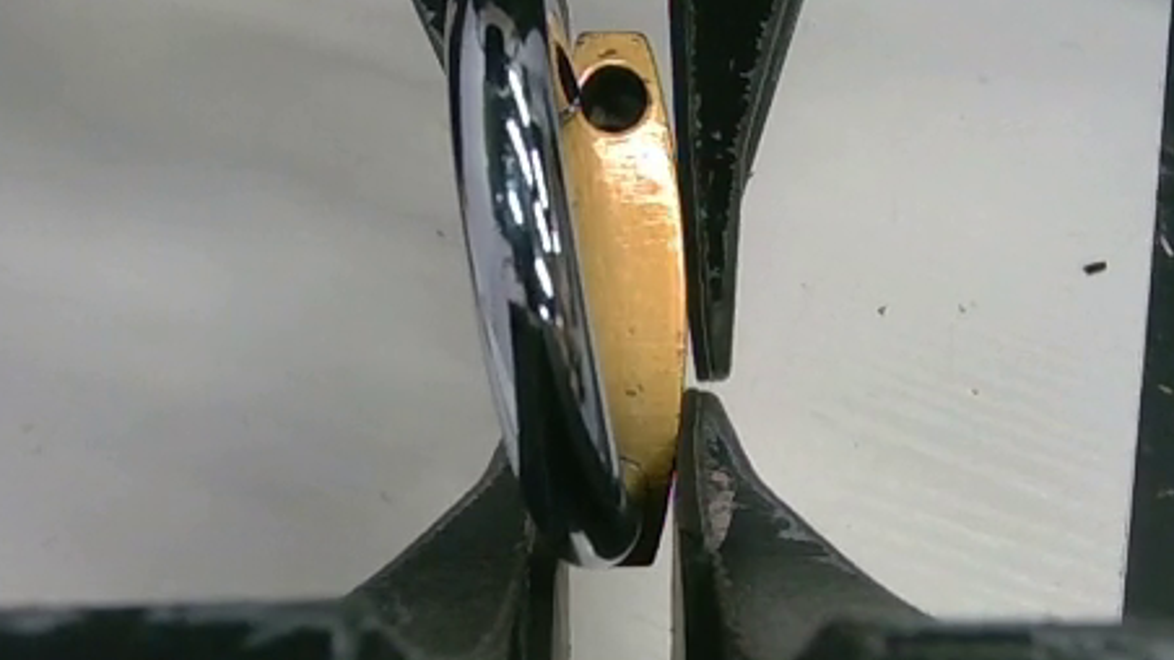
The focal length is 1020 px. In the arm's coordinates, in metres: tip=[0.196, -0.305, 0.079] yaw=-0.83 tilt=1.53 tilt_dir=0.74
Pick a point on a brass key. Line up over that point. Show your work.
Brass key: at (627, 287)
Spot straight below the gripper: (625, 412)
Gap right in the image ~ 0.001 m
Gap up in the image ~ -0.002 m
Image right, in the arm's axes = (cos(yaw), sin(yaw)) = (cos(-0.83), sin(-0.83)) = (0.675, -0.738)
Image up, in the arm's axes = (-sin(yaw), cos(yaw)) = (0.738, 0.675)
Move = gap right * image right + gap up * image up = 0.001 * (0.675, -0.738) + (-0.002) * (0.738, 0.675) = (-0.001, -0.002) m
New position = tip + move = (0.196, -0.305) + (-0.001, -0.002) = (0.195, -0.307) m
Distance to move = sqrt((-0.001)**2 + (-0.002)**2) = 0.002 m
Already lined up (within 0.02 m)? 0.002 < 0.02, so yes
